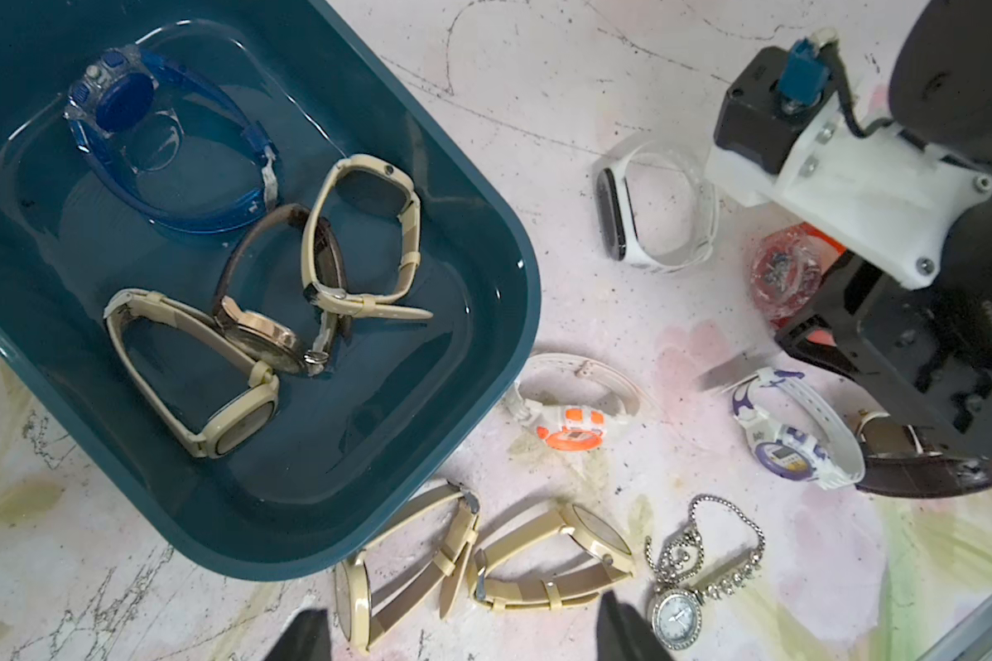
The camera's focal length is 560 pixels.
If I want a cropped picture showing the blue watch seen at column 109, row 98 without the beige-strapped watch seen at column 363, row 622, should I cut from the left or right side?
right

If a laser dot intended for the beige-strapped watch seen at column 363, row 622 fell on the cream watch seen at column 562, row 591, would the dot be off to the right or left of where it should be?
right

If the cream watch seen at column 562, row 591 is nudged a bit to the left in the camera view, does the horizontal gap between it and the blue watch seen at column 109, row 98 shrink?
yes

